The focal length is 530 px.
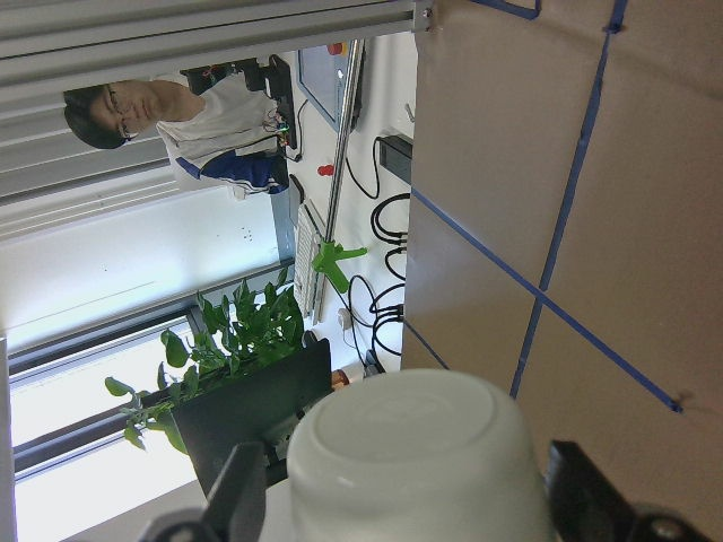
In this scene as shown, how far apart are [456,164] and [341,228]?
1.931 ft

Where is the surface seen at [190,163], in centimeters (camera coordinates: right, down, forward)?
(-52.8, -32.9, 159.9)

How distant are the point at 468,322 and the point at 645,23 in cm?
39.9

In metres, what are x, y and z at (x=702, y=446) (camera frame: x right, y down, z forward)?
(0.270, 0.140, 0.417)

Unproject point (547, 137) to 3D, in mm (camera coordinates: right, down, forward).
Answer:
(159, -116, 456)

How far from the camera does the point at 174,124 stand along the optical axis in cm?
149.9

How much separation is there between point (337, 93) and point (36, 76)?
556 mm

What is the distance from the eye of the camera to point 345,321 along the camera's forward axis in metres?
1.307

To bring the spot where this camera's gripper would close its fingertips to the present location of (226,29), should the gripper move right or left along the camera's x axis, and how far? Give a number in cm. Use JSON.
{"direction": "left", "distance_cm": 12.6}

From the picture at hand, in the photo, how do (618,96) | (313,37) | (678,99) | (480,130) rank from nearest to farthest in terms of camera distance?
(678,99) < (618,96) < (313,37) < (480,130)

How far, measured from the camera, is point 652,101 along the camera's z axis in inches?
14.23

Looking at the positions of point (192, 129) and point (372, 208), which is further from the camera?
point (192, 129)

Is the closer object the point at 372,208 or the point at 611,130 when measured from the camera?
the point at 611,130

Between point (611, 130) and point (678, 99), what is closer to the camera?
point (678, 99)

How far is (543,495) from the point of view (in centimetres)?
13.4

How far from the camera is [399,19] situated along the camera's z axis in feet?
1.675

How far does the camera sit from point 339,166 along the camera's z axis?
88.5 centimetres

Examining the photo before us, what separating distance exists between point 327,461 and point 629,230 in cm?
36.2

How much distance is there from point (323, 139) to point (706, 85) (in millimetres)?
815

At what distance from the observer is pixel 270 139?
1581 millimetres

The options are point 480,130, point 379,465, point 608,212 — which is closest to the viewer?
point 379,465

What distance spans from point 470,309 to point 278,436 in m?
0.642

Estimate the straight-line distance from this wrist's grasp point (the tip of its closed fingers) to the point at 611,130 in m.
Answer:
0.337

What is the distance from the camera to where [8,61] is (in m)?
0.376

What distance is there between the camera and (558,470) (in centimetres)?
13.7

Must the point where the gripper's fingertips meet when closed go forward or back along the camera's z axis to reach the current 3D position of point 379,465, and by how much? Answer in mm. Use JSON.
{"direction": "back", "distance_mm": 32}

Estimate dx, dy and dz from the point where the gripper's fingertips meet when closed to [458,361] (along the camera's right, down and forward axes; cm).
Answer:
(11.8, 6.8, 56.7)
